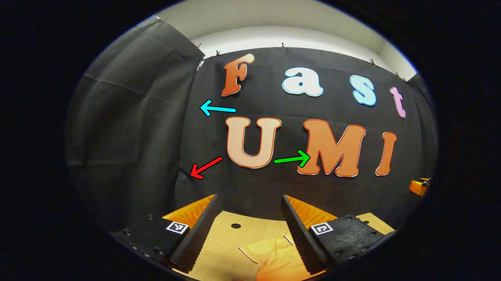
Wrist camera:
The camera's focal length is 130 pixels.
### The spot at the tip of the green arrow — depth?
571 millimeters

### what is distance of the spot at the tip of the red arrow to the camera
734 millimeters

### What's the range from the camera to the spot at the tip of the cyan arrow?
762 millimeters

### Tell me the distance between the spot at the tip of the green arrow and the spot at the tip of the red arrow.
693 millimeters

